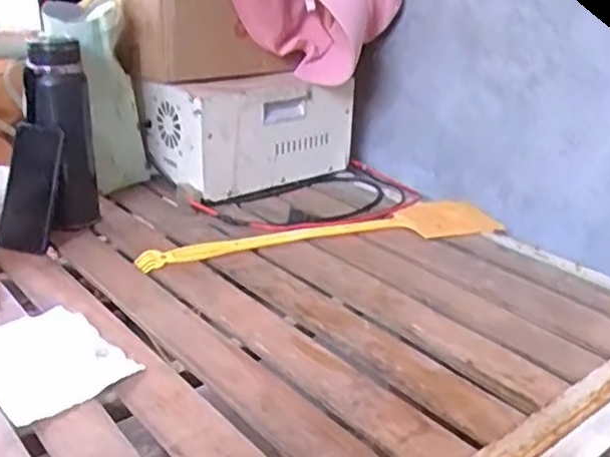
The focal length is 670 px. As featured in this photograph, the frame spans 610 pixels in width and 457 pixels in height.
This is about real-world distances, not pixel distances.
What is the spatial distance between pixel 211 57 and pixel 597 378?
710mm

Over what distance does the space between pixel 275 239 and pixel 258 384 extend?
11.88 inches

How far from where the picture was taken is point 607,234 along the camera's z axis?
0.94m

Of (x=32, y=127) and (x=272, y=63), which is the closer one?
(x=32, y=127)

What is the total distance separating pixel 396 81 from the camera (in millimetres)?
1147

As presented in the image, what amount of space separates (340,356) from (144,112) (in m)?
0.58

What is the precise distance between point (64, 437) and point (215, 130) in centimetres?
53.5

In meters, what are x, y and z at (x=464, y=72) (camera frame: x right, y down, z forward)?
(0.248, -0.244, 1.063)

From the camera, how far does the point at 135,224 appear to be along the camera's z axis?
100.1 centimetres

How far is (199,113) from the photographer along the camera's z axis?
3.199 ft

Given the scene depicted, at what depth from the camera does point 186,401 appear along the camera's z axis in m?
0.61

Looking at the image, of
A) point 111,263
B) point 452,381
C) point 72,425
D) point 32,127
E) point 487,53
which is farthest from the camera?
point 487,53

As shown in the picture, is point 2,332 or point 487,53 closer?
point 2,332

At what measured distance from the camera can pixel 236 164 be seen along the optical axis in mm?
1027

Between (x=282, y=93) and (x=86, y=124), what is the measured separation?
300 mm

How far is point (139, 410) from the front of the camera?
0.61 meters

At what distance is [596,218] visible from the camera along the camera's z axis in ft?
3.13

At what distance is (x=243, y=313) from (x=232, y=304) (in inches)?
0.89

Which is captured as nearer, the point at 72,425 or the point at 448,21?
the point at 72,425

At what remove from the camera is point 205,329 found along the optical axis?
0.72 metres

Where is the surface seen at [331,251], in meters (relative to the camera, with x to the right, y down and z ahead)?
(0.035, 0.030, 0.903)

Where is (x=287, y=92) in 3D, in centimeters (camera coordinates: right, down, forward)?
(-2.7, -21.1, 104.8)

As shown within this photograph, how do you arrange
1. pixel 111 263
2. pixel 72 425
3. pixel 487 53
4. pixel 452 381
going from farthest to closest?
pixel 487 53 > pixel 111 263 > pixel 452 381 > pixel 72 425
